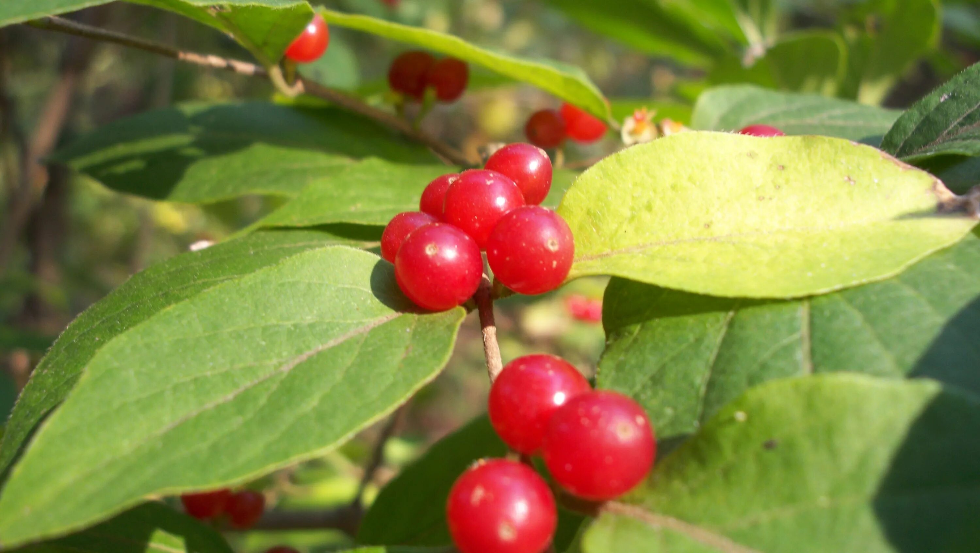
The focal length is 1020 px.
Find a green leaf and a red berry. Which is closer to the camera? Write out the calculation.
Green leaf: pixel (230, 149), depth ≈ 10.2 cm
Red berry: pixel (599, 445), depth ≈ 5.7 cm
Depths: 5.7 < 10.2
Closer: red berry
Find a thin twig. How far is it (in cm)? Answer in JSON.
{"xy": [260, 72], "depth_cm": 9.7}
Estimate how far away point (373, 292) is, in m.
0.066
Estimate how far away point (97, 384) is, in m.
0.059
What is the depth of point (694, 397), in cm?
6.2
